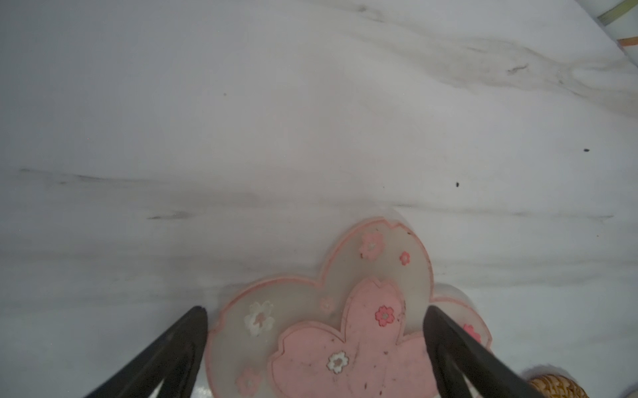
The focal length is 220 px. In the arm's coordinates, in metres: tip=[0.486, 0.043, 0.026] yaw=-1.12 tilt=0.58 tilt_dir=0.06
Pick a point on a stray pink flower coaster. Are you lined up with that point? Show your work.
Stray pink flower coaster: pixel (326, 336)
Where the gripper would land: (305, 306)
Error right in the picture ≈ 0.011 m
Error up in the picture ≈ -0.016 m
Picture right, in the arm's axes = (cos(yaw), sin(yaw)) = (cos(-1.12), sin(-1.12)) = (0.436, -0.900)
Picture up, in the arm's axes = (-sin(yaw), cos(yaw)) = (0.900, 0.436)
Move = error right × picture right + error up × picture up = 0.011 × (0.436, -0.900) + (-0.016) × (0.900, 0.436) = (-0.010, -0.017) m
Target = tip + move = (0.486, 0.043) + (-0.010, -0.017) = (0.476, 0.026) m
Length of the move = √((-0.010)² + (-0.017)²) = 0.01972 m
Lined up (within 0.02 m)? 0.01972 < 0.02, so yes
